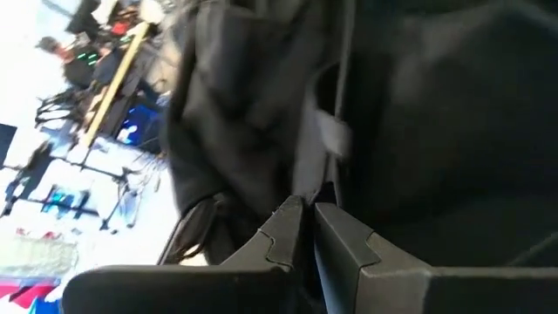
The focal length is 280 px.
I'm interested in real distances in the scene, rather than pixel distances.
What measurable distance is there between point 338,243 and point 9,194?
3.665 meters

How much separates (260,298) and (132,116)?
127.04 inches

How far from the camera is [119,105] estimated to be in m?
2.794

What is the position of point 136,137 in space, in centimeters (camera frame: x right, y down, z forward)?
(-148.8, -23.1, 289.4)

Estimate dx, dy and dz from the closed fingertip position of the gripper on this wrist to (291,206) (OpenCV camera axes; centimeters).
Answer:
(-0.7, -0.4, -1.6)

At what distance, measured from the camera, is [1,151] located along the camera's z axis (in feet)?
8.562

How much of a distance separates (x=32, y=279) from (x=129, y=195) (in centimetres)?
119.7

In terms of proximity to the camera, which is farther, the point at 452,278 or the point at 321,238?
the point at 321,238

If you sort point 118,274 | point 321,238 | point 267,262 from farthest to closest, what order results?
point 321,238
point 267,262
point 118,274

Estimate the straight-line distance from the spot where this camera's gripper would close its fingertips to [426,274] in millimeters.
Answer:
72

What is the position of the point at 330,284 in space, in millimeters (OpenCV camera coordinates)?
(15, 37, 83)

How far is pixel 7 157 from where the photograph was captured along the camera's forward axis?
2.667 metres

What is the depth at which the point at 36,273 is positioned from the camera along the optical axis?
2852mm

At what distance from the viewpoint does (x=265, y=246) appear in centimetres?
6.5

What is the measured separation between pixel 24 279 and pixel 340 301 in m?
3.967

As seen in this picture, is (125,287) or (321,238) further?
(321,238)

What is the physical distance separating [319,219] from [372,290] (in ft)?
0.116

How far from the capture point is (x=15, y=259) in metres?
2.811

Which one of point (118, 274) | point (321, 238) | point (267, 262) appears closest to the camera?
point (118, 274)

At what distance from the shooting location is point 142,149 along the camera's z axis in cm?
293.6

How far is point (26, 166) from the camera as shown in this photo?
8.892 feet

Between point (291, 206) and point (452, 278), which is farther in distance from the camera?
point (291, 206)

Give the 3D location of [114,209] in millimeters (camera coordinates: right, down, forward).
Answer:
(-1918, 576, 3233)

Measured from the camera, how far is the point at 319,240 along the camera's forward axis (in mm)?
93

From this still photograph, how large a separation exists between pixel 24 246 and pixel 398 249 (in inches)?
156.77
